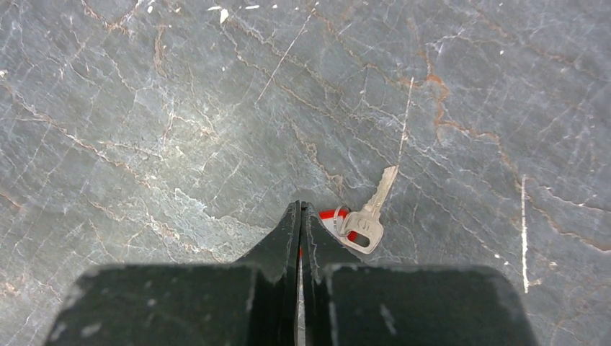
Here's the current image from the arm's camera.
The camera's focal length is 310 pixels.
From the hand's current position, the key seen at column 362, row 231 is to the right.
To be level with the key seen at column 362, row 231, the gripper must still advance 0.006m.
